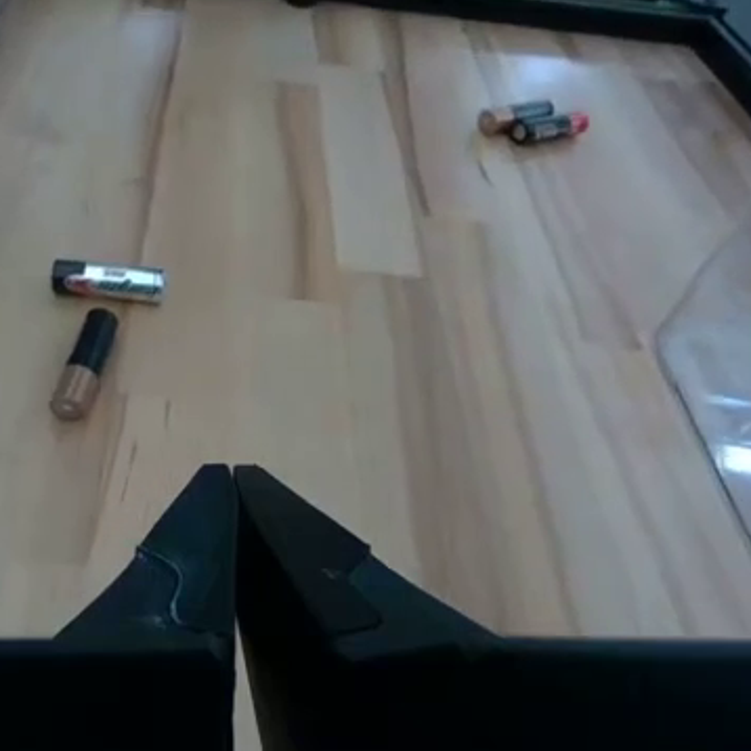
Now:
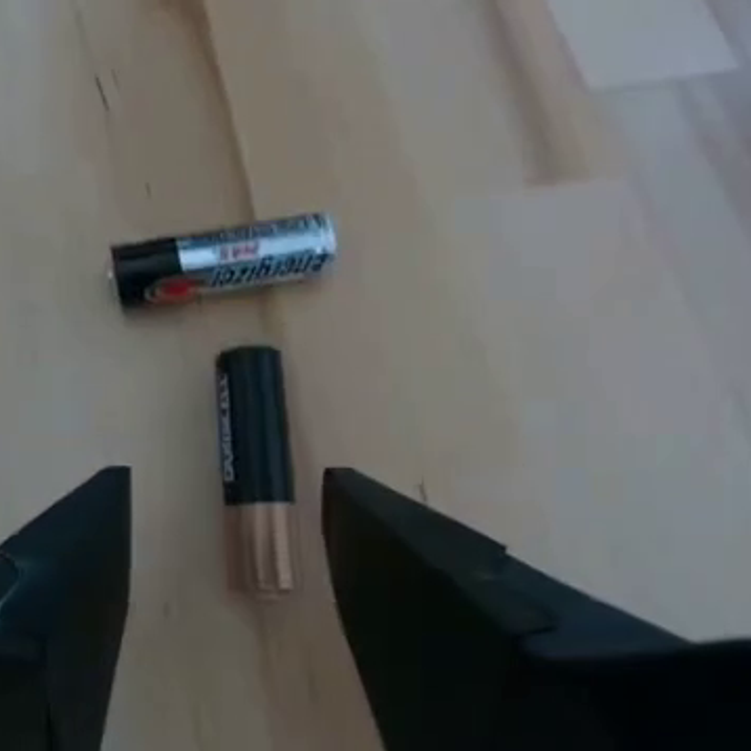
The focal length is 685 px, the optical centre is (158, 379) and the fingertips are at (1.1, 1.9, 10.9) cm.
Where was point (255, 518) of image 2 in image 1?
[75, 372]
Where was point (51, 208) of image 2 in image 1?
[37, 246]
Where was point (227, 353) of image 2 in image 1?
[92, 310]
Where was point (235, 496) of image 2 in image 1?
[70, 362]
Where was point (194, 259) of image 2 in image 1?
[92, 271]
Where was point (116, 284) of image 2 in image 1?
[52, 277]
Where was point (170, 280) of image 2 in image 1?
[78, 277]
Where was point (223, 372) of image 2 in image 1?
[87, 317]
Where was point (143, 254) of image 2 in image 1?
[69, 264]
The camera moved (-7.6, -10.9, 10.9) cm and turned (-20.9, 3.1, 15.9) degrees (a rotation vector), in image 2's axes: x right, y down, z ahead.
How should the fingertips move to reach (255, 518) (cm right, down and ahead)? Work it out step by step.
Match in image 1: (75, 372)
Lens distortion: small
Corrected for the turn = (75, 372) rotated by (20.9, -3.1, -15.9) degrees = (-5, 143)
Shift in y = 143 - 518 = -375 px
Pixels from centre = 143 - 379 = -236 px
Depth = (focal length * move down - pixels from centre * move ahead) / shift = (685 * (-10.9) - (-236) * 10.9) / (-375) = (-7466.5 - (-2572.4)) / (-375) = -4894.1 / (-375) = 13.1 cm
Right of the camera = (x - centre x) * depth / focal length = (255 - 158) * 13.1 / 685 = 1.9 cm
Down from the camera = (y - centre y) * depth / focal length = (518 - 379) * 13.1 / 685 = 2.7 cm
Offset = (right, down, depth) - fingertips = (1.9, 2.7, 13.1) - (1.1, 1.9, 10.9) = (0.8, 0.8, 2.2) cm
Between the fingers? no
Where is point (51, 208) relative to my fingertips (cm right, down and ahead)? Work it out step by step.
Match in image 1: (37, 246)
Lens distortion: small
Corrected for the turn = (37, 246) rotated by (20.9, -3.1, -15.9) degrees = (-97, 6)
Shift in y = 6 - 208 = -202 px
Pixels from centre = 6 - 379 = -373 px
Depth = (focal length * move down - pixels from centre * move ahead) / shift = (685 * (-10.9) - (-373) * 10.9) / (-202) = (-7466.5 - (-4065.7)) / (-202) = -3400.8 / (-202) = 16.8 cm
Right of the camera = (x - centre x) * depth / focal length = (51 - 158) * 16.8 / 685 = -2.6 cm
Down from the camera = (y - centre y) * depth / focal length = (208 - 379) * 16.8 / 685 = -4.2 cm
Offset = (right, down, depth) - fingertips = (-2.6, -4.2, 16.8) - (1.1, 1.9, 10.9) = (-3.7, -6.1, 5.9) cm
Between the fingers? no
